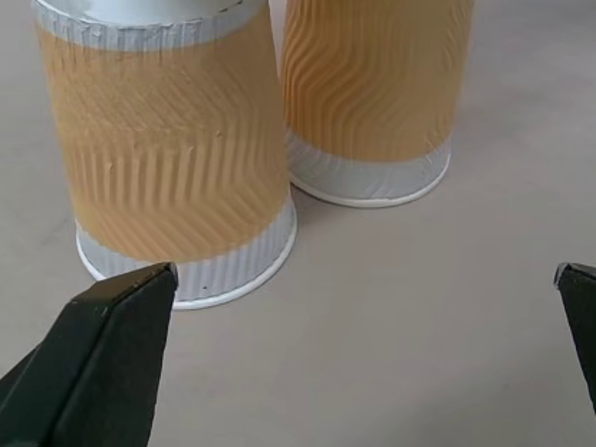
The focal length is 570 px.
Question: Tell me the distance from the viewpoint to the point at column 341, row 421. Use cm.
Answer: 14.7 cm

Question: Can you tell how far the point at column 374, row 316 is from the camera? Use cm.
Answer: 17.1 cm

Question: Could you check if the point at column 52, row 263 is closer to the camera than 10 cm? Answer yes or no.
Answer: no

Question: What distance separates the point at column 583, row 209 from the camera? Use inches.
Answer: 8.1 in

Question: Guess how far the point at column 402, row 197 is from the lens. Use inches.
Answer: 8.0 in

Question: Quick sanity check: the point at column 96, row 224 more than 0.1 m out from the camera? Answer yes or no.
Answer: yes

